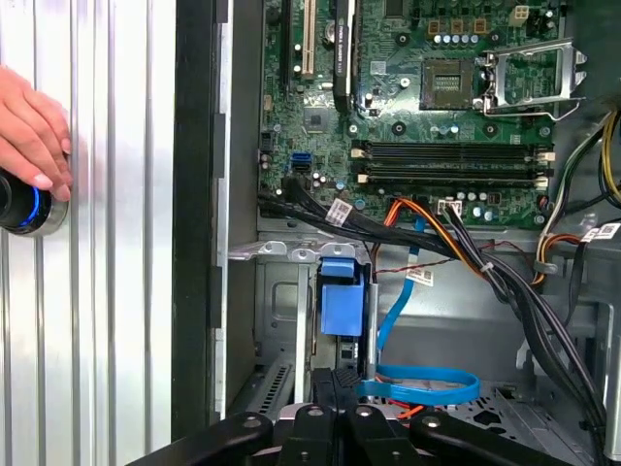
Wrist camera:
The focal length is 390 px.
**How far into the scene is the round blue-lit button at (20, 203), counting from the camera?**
35.2 cm

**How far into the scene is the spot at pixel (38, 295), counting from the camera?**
39.9 cm

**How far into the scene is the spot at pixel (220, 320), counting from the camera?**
19.8 cm

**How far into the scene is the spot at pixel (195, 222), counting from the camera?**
19.0 cm

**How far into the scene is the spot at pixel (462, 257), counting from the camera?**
27.7 cm

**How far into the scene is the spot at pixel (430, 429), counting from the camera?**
11.1 cm

